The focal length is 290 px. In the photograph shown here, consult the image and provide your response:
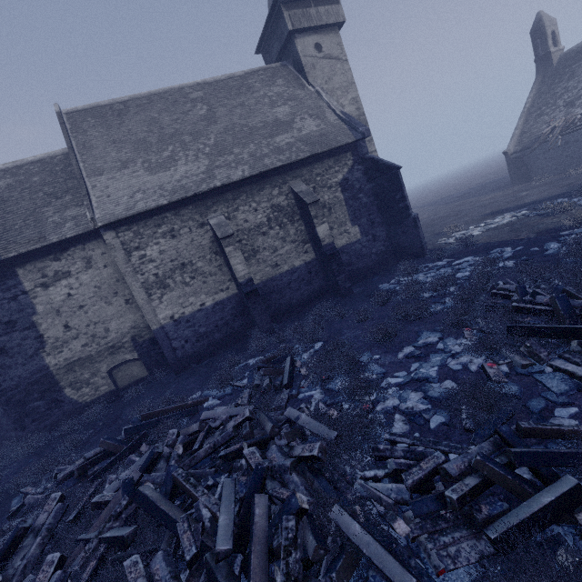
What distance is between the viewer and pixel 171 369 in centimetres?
1363

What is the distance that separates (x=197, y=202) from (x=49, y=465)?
10391 mm

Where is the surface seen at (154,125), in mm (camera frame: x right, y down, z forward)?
(-6698, -8078, 14242)

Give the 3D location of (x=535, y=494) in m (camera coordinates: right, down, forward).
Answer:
(2.66, 2.21, 3.17)

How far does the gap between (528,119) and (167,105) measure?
29995 mm

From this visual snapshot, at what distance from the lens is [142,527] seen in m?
4.92

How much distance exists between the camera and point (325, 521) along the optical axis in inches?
148

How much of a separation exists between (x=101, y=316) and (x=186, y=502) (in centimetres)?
982

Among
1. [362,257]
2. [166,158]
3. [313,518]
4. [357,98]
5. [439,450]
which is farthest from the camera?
[357,98]

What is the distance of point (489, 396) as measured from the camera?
4.63 metres

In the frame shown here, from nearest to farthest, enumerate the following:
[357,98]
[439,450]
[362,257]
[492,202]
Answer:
1. [439,450]
2. [362,257]
3. [357,98]
4. [492,202]

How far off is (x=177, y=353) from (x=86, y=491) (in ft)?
22.5

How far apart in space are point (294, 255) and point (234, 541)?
1168 centimetres

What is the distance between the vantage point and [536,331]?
220 inches

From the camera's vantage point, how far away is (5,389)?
451 inches

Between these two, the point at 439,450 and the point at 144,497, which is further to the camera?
the point at 144,497

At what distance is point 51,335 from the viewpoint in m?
11.9

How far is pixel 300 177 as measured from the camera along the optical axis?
14.3m

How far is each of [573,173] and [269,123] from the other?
22.8m

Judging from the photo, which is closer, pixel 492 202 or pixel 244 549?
pixel 244 549

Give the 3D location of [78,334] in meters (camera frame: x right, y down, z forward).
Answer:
(-8.89, 1.81, 12.18)

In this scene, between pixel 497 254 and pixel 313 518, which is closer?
pixel 313 518

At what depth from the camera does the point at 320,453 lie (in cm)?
464
